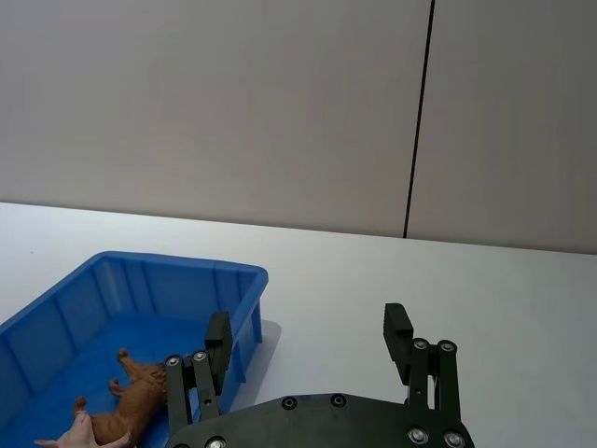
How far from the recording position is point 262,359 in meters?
0.332

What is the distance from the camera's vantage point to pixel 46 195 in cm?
62.8

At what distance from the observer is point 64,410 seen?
11.27 inches

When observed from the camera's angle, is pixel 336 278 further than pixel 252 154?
No

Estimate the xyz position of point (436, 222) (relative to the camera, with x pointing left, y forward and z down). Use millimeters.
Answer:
(-192, 507, -3)

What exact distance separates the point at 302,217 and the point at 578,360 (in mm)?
357

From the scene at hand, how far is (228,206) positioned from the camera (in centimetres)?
56.8

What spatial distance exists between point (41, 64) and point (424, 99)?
20.91 inches

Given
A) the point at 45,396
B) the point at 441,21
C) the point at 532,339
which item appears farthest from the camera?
the point at 441,21

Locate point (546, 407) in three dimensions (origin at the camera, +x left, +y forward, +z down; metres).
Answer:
(-0.197, 0.288, 0.145)

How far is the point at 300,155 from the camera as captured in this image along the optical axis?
19.97 inches

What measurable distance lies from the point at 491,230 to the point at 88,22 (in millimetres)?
605

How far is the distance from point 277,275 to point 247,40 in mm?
294

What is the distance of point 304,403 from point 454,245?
43.3 centimetres

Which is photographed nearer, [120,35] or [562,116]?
[562,116]

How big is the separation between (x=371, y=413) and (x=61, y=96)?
61.7 cm

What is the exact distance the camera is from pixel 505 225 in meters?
0.484

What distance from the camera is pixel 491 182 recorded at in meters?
0.464

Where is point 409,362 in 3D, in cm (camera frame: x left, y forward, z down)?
(-4.5, 14.7, 5.5)

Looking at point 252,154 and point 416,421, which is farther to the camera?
point 252,154

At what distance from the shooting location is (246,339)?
12.16 inches

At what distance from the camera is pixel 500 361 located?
0.327 meters

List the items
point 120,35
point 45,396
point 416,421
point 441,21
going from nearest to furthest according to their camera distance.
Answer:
point 416,421 → point 45,396 → point 441,21 → point 120,35
